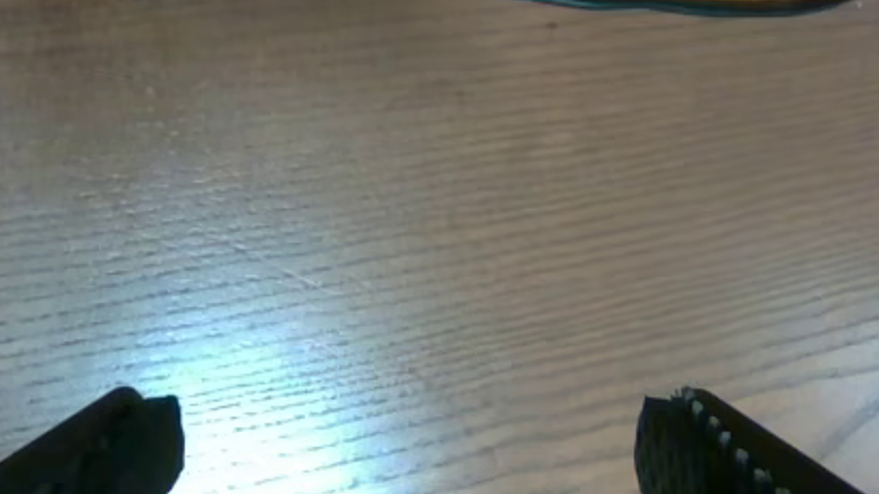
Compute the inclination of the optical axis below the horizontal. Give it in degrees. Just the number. 64
